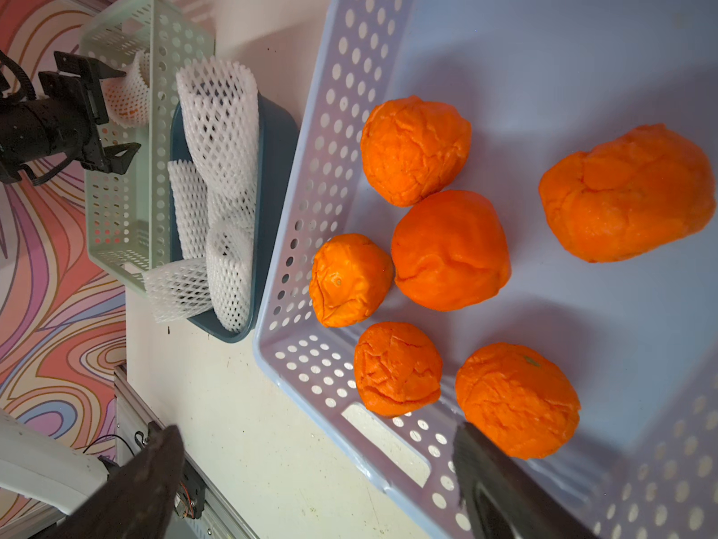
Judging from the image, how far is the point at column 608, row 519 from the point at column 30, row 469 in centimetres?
60.7 centimeters
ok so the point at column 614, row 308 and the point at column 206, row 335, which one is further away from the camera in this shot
the point at column 206, row 335
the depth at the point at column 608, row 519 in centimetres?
19.0 centimeters
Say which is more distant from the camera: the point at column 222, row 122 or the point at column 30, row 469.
the point at column 30, row 469
